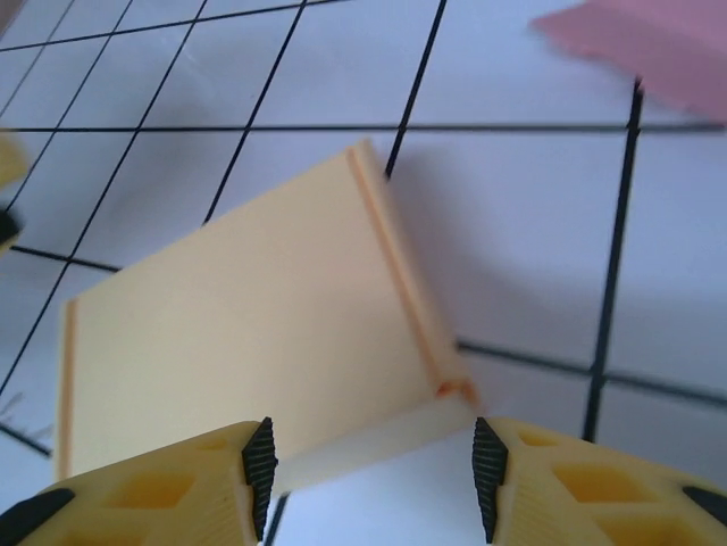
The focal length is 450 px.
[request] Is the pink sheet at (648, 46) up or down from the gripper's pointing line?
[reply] Move the gripper up.
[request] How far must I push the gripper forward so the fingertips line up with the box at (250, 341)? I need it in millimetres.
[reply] 62 mm more.
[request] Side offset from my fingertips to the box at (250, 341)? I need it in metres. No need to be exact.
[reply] 0.04 m left or so.
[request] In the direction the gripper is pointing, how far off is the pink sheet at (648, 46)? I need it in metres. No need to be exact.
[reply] It's 0.14 m.
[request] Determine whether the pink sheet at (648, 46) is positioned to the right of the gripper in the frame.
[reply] yes
